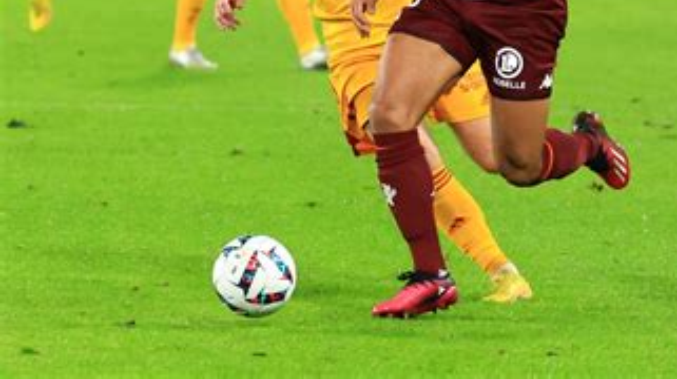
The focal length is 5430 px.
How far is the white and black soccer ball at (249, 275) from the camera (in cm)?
1759.4
